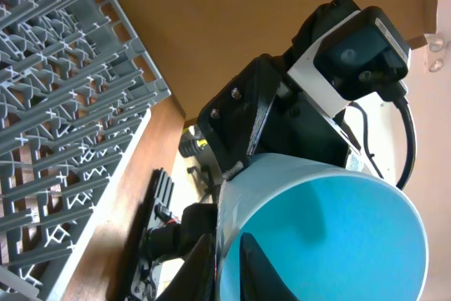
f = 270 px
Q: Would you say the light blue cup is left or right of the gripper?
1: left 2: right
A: 2
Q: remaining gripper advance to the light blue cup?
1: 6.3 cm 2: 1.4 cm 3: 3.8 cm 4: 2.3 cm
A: 3
